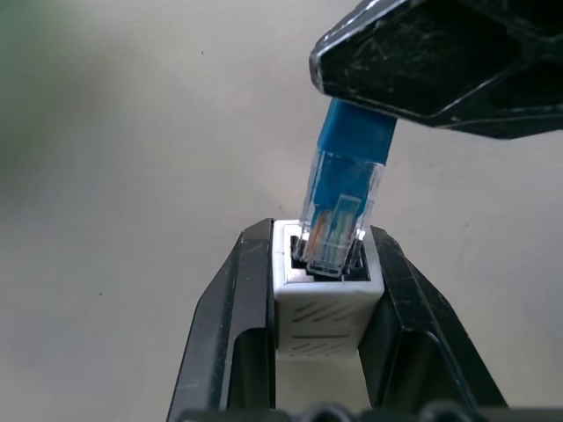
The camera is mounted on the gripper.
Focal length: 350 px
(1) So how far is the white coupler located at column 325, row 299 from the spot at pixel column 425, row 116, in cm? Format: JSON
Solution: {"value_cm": 4.1}
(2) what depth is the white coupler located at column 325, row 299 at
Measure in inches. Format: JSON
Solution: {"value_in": 2.6}
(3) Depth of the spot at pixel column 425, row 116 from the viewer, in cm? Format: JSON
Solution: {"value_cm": 6.7}
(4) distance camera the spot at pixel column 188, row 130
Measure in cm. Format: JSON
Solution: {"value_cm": 12.2}
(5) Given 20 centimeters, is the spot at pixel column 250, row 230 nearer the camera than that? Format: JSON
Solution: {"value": true}
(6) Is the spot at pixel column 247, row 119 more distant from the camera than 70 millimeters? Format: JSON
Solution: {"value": true}
